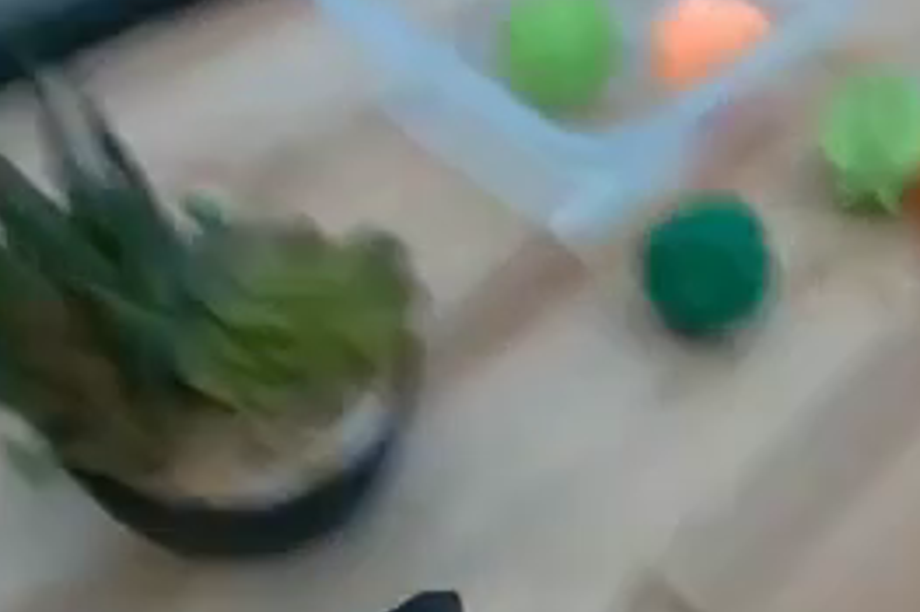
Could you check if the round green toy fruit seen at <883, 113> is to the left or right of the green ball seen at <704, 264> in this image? right
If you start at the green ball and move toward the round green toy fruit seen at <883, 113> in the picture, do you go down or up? up
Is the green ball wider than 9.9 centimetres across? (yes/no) no
